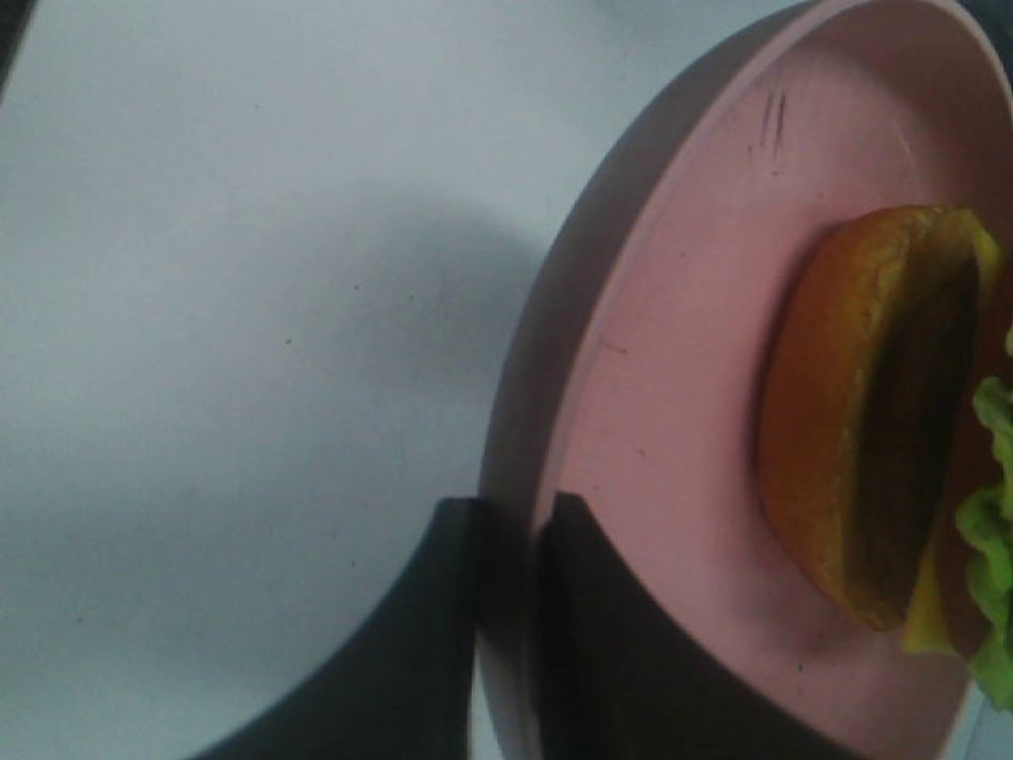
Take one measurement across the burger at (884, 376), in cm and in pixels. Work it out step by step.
Physical size ≈ 8.6 cm
Opposite edges: (884, 209), (884, 629)
Size in pixels = 629 - 209 = 420 px
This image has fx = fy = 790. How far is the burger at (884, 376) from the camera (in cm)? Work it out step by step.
Distance = focal length × physical size / size in pixels = 790 × 8.6 / 420 = 16.2 cm
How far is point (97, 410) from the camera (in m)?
0.26
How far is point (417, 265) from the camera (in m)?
0.32
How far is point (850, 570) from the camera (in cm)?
16.0
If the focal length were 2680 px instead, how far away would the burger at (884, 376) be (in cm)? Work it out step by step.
Distance = focal length × physical size / size in pixels = 2680 × 8.6 / 420 = 54.9 cm
